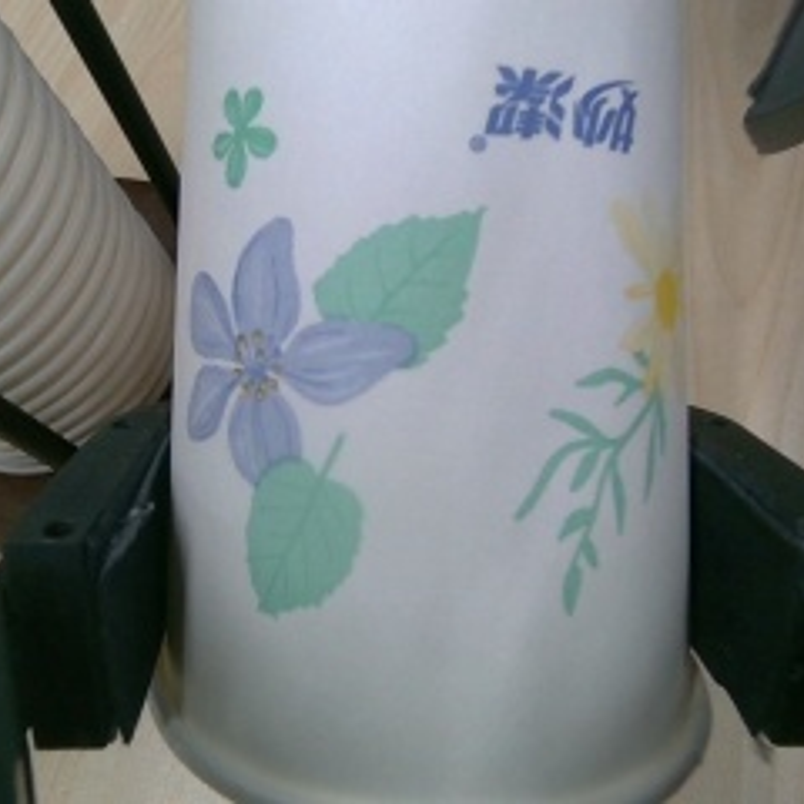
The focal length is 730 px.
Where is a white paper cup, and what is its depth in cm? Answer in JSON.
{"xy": [420, 336], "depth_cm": 5.5}
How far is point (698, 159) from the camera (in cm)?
19.7
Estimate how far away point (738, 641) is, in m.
0.066
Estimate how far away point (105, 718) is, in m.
0.065
